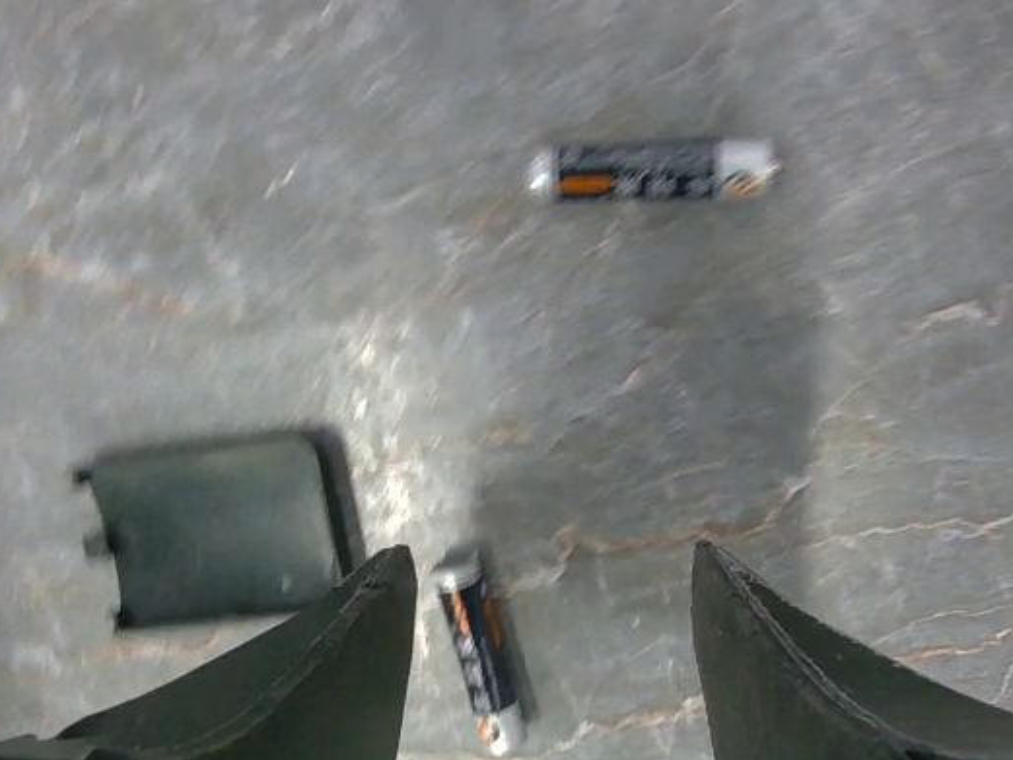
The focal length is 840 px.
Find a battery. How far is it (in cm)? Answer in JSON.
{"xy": [669, 170], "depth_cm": 15.1}
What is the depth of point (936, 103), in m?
0.147
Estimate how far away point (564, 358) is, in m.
0.165
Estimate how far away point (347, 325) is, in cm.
16.9
